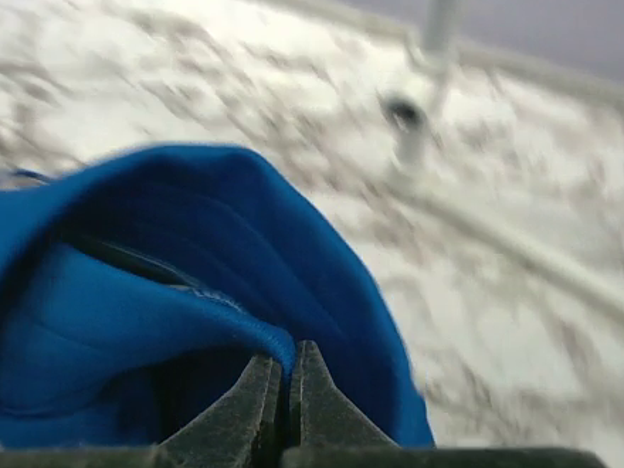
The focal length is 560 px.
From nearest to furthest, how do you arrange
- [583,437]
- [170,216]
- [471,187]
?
[170,216]
[583,437]
[471,187]

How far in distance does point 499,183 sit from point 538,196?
40 millimetres

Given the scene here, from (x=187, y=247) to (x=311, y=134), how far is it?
42.7 centimetres

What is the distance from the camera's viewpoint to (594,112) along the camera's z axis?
621 millimetres

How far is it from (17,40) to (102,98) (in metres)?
0.135

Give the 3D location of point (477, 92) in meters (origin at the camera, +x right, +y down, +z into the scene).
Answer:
(0.183, -0.156, 0.628)

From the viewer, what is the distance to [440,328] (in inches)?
19.40

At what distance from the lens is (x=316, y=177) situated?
0.566m

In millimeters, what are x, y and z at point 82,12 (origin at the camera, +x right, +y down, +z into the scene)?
(-267, -257, 667)

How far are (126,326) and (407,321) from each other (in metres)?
0.375

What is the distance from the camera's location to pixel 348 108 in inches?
24.03

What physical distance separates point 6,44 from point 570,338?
0.669 meters

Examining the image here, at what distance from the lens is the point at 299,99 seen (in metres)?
0.615

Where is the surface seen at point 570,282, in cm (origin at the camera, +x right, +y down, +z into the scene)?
(23.5, 4.5, 49.9)

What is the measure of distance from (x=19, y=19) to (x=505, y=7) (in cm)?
54.8

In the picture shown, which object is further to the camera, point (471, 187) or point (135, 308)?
point (471, 187)

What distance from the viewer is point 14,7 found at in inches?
26.22

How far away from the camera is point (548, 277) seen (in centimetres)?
51.2

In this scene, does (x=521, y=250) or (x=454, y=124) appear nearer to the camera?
(x=521, y=250)

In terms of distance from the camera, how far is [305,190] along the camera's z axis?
55.7 cm

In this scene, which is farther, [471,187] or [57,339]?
[471,187]

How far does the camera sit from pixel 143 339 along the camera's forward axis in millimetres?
150

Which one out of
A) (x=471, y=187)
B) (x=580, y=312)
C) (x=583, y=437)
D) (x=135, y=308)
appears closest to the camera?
(x=135, y=308)
